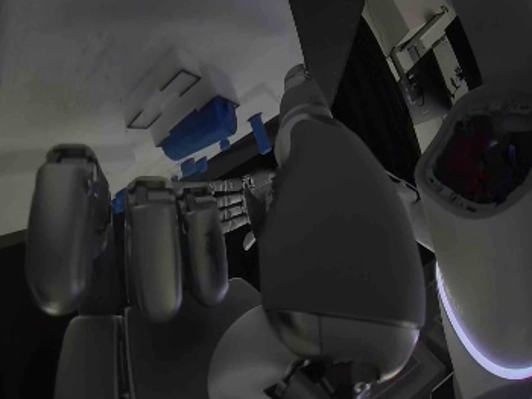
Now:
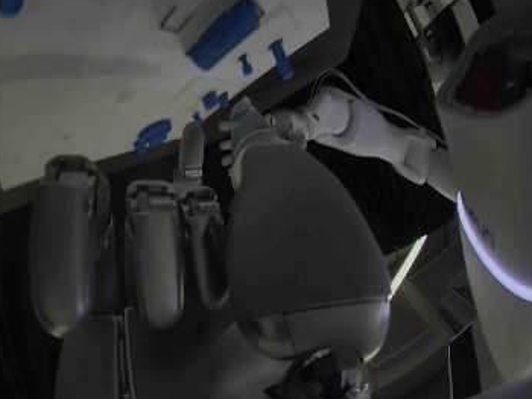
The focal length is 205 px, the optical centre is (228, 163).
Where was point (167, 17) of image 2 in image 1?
[135, 118]
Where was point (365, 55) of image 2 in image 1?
[348, 103]
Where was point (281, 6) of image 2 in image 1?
[259, 87]
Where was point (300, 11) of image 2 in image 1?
[279, 87]
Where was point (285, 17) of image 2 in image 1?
[263, 95]
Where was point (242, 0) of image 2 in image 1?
[213, 100]
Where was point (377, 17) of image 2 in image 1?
[361, 65]
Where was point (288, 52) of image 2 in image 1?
[266, 120]
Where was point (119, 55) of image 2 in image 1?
[89, 144]
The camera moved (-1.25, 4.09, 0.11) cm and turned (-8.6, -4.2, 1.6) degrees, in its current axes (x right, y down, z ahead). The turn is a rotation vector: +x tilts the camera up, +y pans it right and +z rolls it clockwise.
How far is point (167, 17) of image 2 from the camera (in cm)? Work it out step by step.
In image 1: (135, 118)
Lens distortion: too large to triangulate
Depth by eye ~ 12.5 cm
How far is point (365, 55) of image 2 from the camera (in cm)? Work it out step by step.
In image 1: (348, 103)
Lens distortion: too large to triangulate
Depth by eye ~ 102.1 cm
